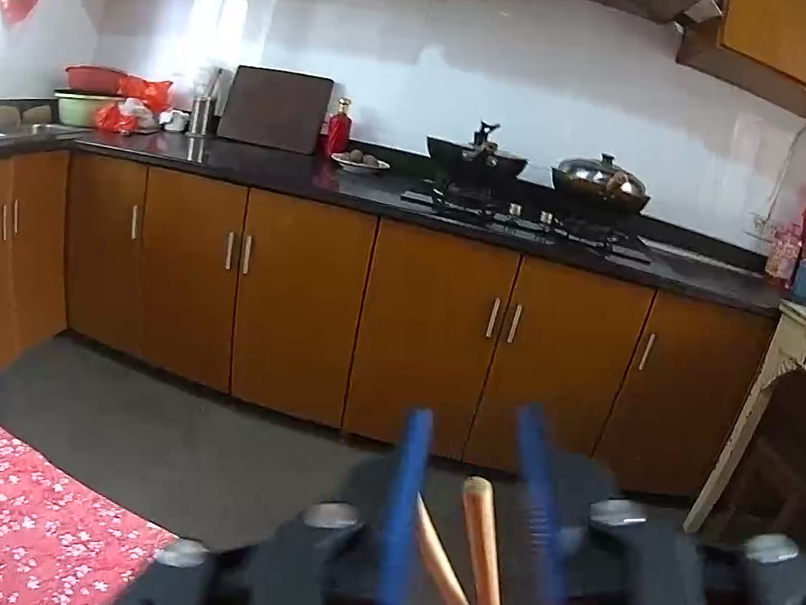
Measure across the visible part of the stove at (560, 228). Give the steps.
Actual size ≈ 79.6 cm
Endpoints: (407, 189), (647, 251)
Size in the image = √((647 - 407)² + (251 - 189)²) = 248 px
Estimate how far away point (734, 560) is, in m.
0.07
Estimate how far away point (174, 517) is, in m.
0.97
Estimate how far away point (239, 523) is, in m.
1.04
